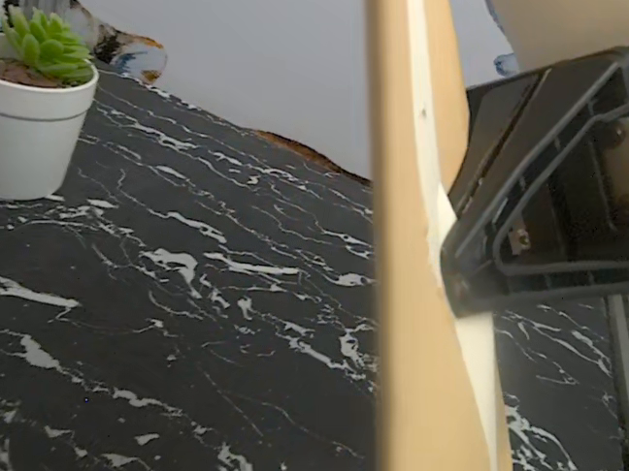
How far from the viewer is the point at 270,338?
1.466ft

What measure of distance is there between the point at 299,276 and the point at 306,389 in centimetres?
11.6

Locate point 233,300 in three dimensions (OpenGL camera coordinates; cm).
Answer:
(-5.4, -4.1, -46.9)

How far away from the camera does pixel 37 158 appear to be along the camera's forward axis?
474 mm

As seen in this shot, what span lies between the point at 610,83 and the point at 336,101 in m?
0.590

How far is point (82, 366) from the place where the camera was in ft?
1.261

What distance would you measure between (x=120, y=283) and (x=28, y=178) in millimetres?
103

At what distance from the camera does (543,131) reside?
0.514 ft

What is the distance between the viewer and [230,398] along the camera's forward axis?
1.296 feet

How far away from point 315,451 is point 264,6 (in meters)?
0.504

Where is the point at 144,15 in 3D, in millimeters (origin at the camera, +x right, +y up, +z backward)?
(-197, 245, -785)

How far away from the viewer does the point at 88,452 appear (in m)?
0.342

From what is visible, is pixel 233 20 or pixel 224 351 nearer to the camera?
pixel 224 351

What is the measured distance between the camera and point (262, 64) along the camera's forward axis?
2.478ft

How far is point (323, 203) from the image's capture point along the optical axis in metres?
0.631

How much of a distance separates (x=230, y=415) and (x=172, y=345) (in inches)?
2.37

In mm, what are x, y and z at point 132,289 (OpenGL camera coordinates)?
(-116, -31, -449)

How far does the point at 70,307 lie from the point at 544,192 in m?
0.330

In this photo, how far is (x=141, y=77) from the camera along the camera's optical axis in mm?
810

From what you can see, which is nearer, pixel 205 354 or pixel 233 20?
pixel 205 354
